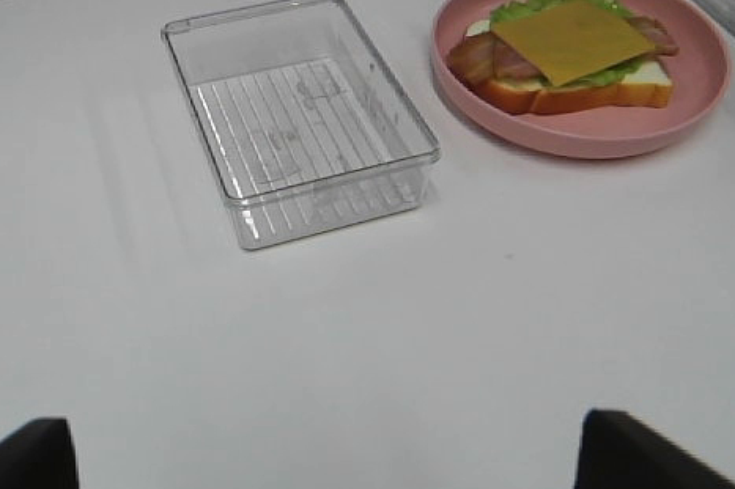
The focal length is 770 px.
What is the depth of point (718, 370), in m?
0.419
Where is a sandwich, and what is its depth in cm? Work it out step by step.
Position in the image: (550, 54)
Opposite edges: (447, 58), (676, 44)
Size in pixels = sqrt((676 - 447)^2 + (58 - 44)^2) = 229 px
True size ≈ 16.6 cm
Depth = focal length * true size / size in pixels = 770 * 16.6 / 229 = 55.8 cm
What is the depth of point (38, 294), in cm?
45.1
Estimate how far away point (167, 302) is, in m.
0.448
